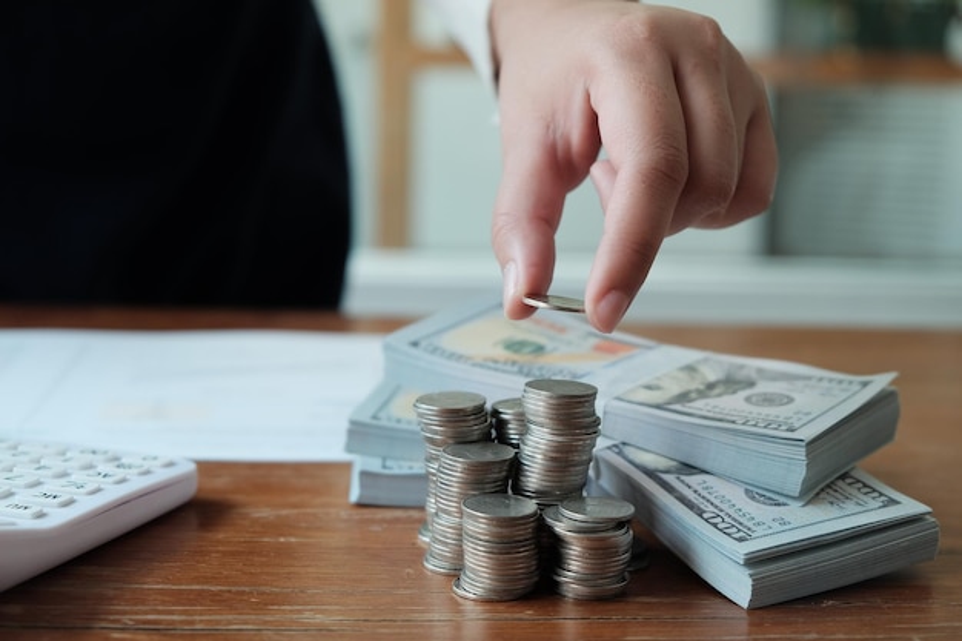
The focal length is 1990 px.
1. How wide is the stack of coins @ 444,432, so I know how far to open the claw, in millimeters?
22 millimeters
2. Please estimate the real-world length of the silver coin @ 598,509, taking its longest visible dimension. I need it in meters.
0.021 meters
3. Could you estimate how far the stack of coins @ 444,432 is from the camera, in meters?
0.592 meters
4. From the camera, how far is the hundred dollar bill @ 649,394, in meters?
0.647 meters
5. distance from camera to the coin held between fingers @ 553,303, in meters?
0.603 meters
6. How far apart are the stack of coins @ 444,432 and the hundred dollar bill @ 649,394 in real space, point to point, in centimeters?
8.6 centimeters
